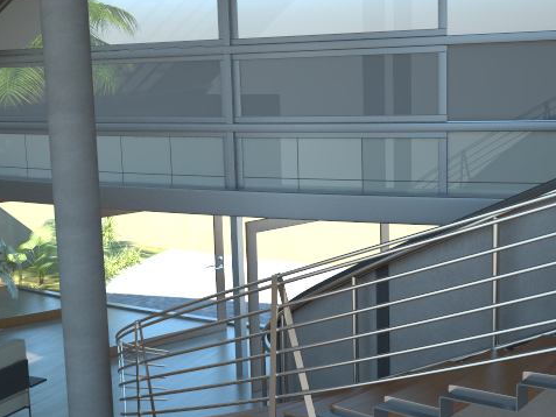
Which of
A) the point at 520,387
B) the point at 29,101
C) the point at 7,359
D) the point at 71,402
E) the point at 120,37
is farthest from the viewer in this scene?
the point at 29,101

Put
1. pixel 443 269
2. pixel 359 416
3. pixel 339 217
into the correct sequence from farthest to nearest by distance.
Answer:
pixel 339 217 → pixel 443 269 → pixel 359 416

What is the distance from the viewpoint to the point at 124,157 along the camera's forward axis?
1279cm

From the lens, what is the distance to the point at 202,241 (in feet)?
45.8

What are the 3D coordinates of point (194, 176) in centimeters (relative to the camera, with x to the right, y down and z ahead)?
(-100, -38, 1231)

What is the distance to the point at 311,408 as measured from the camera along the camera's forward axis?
5.16 metres

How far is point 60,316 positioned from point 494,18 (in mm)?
7926

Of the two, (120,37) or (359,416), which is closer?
(359,416)

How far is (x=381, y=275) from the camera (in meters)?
6.45

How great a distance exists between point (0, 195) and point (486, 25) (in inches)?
267

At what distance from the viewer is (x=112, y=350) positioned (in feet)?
43.3

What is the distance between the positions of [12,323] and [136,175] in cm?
363

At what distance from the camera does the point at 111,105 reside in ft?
41.9

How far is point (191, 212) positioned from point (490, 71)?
12.1ft

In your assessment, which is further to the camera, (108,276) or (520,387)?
(108,276)

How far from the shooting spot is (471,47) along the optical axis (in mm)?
10721

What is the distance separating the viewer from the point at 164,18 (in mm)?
12168

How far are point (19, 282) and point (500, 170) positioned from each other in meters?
7.38

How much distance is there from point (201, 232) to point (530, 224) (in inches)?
340

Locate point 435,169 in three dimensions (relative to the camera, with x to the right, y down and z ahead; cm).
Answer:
(164, -41, 1105)

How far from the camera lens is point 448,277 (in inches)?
238

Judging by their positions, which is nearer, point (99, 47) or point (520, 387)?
point (520, 387)

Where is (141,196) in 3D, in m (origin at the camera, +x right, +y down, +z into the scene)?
(-1.64, -0.15, 12.37)
